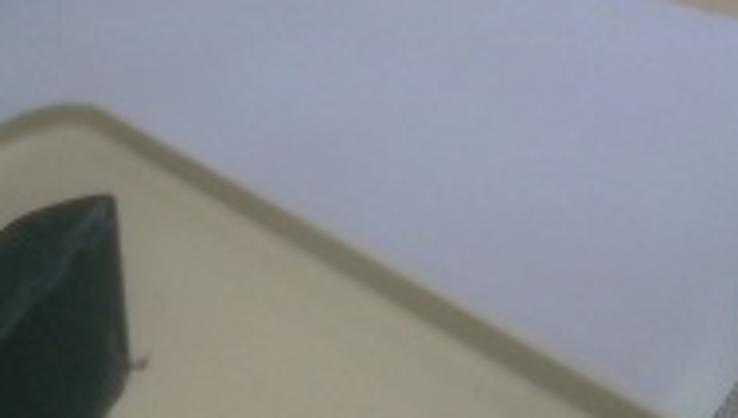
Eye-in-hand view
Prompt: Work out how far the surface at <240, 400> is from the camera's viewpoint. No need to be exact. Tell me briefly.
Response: Estimated at 281mm.

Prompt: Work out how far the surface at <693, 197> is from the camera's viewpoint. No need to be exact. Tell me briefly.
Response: Estimated at 354mm.

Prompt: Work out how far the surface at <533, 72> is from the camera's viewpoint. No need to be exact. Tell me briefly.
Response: Estimated at 442mm.

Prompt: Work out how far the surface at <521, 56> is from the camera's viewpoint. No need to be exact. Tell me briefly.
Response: Estimated at 455mm.

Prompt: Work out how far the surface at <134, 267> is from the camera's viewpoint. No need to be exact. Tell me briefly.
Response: Estimated at 335mm.

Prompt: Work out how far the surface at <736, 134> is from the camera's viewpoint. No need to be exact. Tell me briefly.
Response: Estimated at 388mm.

